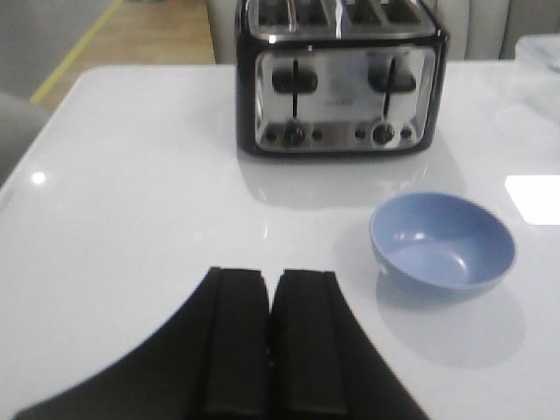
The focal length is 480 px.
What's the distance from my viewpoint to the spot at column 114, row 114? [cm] roughly 75.6 cm
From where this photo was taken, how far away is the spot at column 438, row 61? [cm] roughly 56.9 cm
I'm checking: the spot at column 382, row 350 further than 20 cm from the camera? yes
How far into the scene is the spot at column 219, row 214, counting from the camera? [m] roughly 0.581 m
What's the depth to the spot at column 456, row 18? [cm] roughly 124.6 cm
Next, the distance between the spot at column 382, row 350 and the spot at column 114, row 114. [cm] roughly 54.6 cm
